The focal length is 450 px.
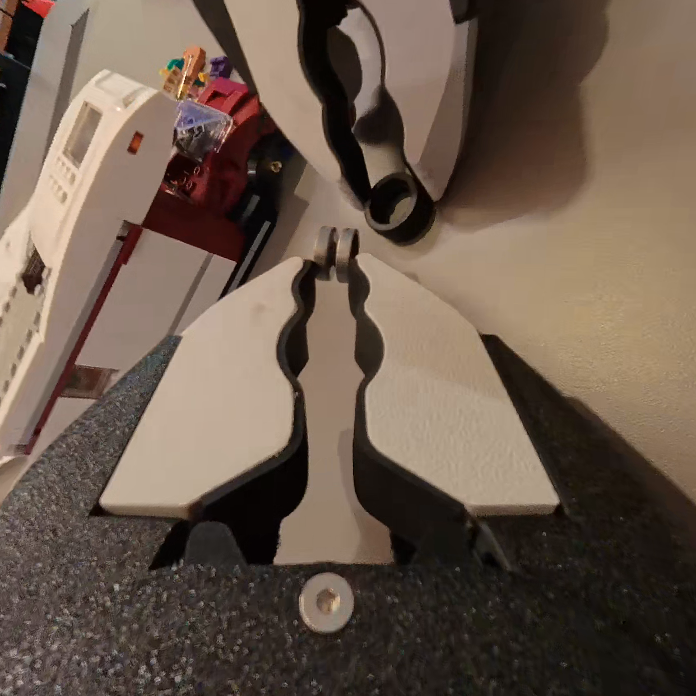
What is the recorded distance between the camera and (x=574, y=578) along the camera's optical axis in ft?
0.198

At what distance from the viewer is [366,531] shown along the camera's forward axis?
0.523ft

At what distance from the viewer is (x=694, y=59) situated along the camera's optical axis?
0.118 meters

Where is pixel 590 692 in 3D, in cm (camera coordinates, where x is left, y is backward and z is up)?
(-2.3, -4.9, -3.2)

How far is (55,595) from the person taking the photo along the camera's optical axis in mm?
56

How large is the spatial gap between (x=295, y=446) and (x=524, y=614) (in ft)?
0.119

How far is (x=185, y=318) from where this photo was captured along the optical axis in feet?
0.681

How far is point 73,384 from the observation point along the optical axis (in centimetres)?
19.0

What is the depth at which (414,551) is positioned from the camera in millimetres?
148

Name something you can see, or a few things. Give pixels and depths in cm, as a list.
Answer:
- small grey wheel hub (338, 246): 13.6 cm

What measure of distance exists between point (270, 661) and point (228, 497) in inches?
0.90

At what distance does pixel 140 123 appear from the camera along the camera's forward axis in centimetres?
15.0

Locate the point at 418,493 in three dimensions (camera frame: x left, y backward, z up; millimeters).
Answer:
(-10, -70, -21)

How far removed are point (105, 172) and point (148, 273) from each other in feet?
0.147
